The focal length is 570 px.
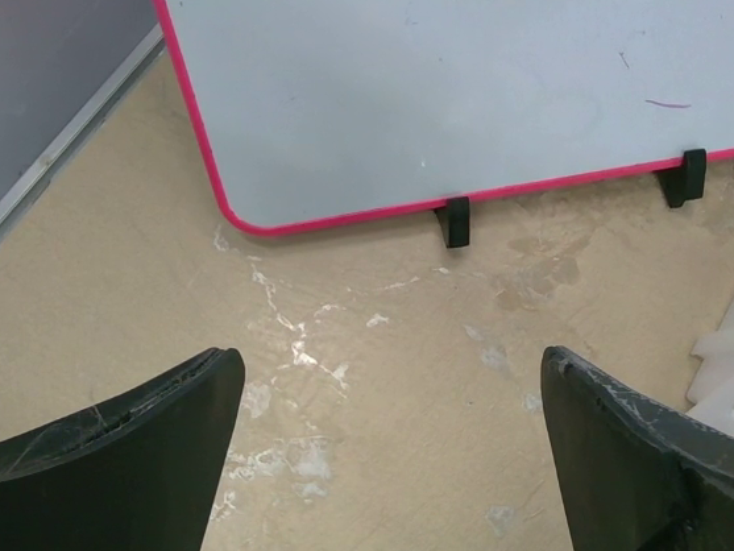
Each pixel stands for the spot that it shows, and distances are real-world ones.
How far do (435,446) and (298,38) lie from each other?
23.3cm

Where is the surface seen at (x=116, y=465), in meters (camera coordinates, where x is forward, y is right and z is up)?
(0.090, -0.038, -0.029)

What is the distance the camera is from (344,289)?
13.74 inches

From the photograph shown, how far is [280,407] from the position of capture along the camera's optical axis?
0.334 metres

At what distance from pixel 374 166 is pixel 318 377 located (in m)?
0.127

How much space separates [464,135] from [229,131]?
12.7cm

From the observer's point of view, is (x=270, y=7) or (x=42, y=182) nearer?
(x=270, y=7)

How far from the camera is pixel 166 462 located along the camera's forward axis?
107mm

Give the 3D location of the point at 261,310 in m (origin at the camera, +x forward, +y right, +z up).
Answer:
(0.347, -0.062, -0.021)

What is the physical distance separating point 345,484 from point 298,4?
0.254 meters

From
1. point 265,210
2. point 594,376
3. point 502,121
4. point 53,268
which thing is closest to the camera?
point 594,376

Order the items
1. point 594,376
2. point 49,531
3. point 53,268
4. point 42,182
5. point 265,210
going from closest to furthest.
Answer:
point 49,531 → point 594,376 → point 265,210 → point 53,268 → point 42,182

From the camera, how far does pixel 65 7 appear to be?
0.372 metres

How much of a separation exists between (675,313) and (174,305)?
1.014ft

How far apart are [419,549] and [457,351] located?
11.2 cm

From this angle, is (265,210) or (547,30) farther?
(265,210)

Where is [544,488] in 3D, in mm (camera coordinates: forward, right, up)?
(320, 103, -123)

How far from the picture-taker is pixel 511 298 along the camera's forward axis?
34.6cm

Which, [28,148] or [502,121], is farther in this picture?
[28,148]

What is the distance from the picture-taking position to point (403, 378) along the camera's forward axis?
0.336 meters

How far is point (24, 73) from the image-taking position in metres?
0.373

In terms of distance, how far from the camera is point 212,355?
135mm

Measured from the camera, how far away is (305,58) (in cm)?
28.8
